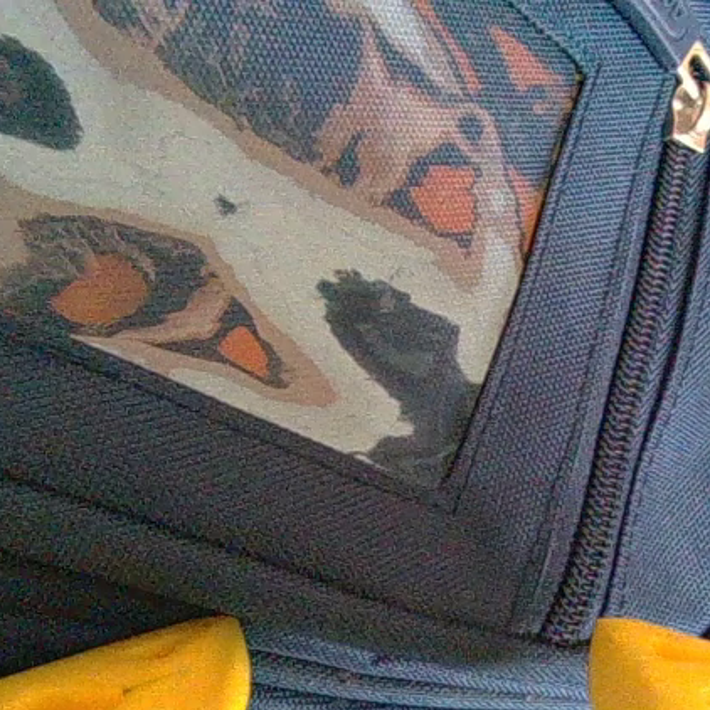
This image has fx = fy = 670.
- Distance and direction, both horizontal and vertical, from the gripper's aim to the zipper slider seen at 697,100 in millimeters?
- 65 millimeters to the right; 68 millimeters up
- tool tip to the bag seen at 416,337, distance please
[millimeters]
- 52 millimeters
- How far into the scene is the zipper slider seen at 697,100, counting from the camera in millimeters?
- 150 millimeters
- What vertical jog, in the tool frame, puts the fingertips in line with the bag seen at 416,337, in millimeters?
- 31 millimeters up
